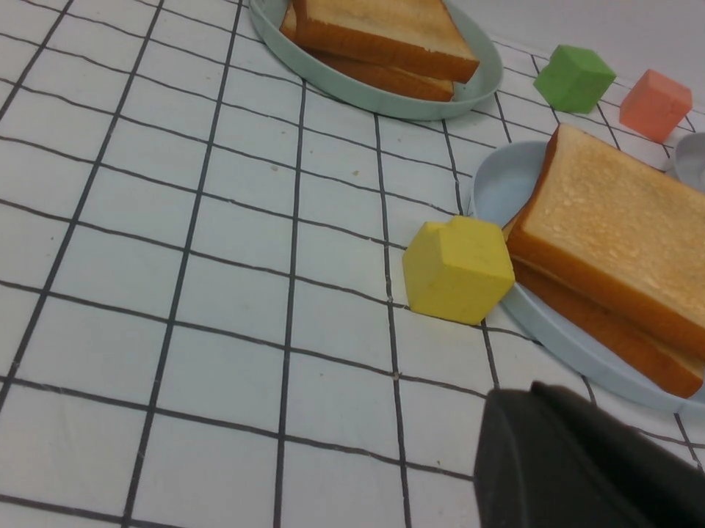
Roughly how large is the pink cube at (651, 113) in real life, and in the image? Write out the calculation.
Actual size ≈ 4.6 cm
Endpoints: (641, 133), (670, 79)
Size in pixels = √((670 - 641)² + (133 - 79)²) = 61 px
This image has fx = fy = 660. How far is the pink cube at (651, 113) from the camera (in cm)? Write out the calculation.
Depth = focal length · actual size / size in pixels = 660 · 4.6 / 61 = 49.8 cm
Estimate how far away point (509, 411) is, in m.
0.105
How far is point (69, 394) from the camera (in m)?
0.219
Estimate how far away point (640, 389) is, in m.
0.302
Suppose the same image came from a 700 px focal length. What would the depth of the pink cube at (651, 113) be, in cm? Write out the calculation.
Depth = focal length · actual size / size in pixels = 700 · 4.6 / 61 = 52.8 cm
